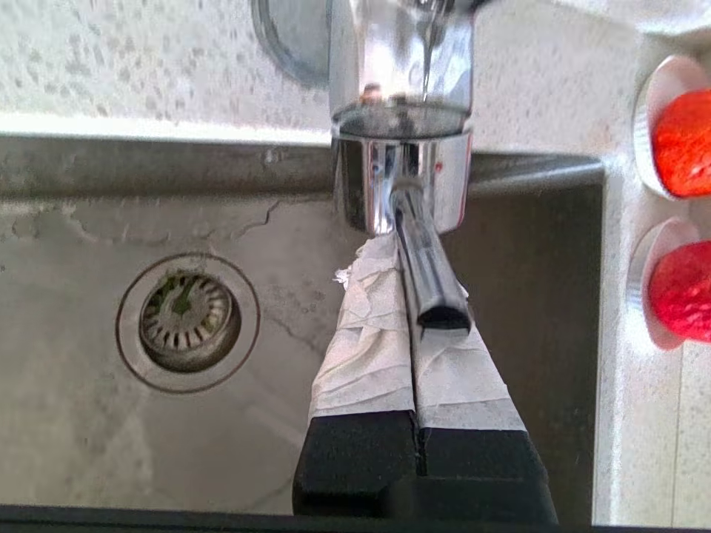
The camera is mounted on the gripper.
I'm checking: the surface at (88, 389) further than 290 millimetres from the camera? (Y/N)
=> Y
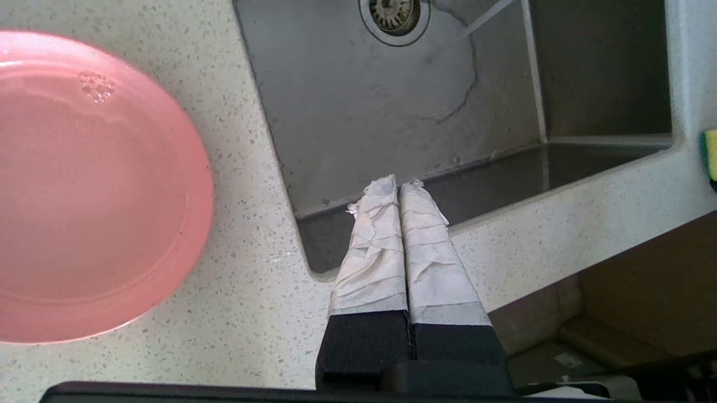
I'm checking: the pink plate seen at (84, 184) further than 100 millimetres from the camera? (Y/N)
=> Y
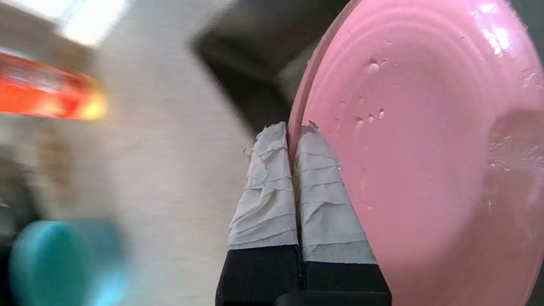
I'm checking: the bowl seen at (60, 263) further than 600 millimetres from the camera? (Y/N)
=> N
